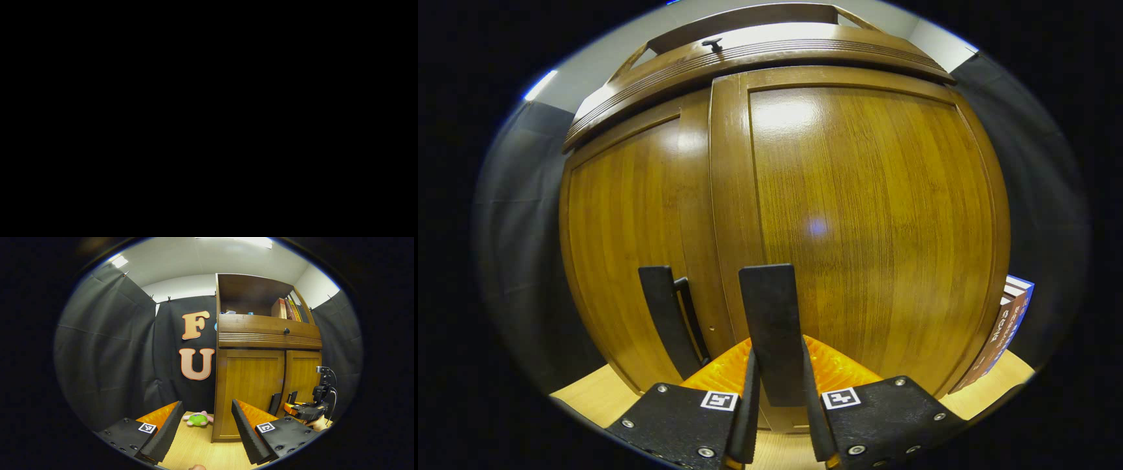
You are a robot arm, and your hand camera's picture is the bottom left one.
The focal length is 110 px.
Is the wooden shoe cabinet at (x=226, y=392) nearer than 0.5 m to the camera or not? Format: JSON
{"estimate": true}
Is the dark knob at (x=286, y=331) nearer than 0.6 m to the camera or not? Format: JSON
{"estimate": true}
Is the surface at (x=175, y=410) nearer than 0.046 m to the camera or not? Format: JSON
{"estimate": false}
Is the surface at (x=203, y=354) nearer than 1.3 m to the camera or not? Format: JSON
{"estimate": true}
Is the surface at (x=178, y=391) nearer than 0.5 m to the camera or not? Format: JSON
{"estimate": false}
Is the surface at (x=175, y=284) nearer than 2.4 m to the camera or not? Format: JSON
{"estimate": true}
